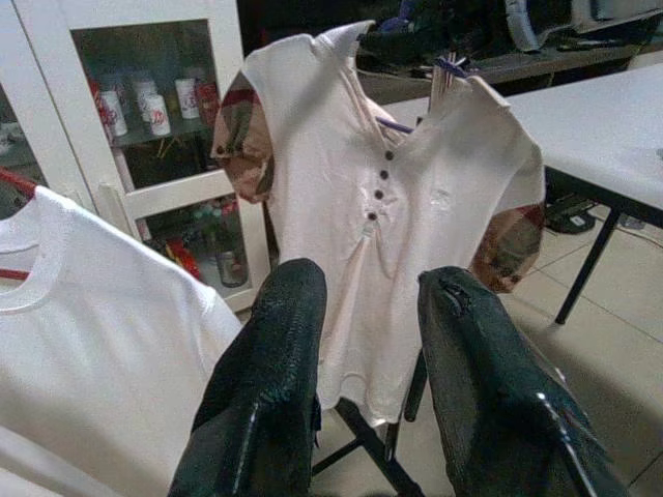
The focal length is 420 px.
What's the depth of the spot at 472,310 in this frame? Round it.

About 8 cm.

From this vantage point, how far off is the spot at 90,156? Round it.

It's 82 cm away.

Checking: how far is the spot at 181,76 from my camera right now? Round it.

90 cm.

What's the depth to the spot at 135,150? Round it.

91 cm from the camera.

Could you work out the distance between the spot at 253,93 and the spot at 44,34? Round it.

The distance is about 45 cm.

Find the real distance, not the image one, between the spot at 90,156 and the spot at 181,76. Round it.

Roughly 25 cm.

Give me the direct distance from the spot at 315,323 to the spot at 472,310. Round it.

It comes to 3 cm.

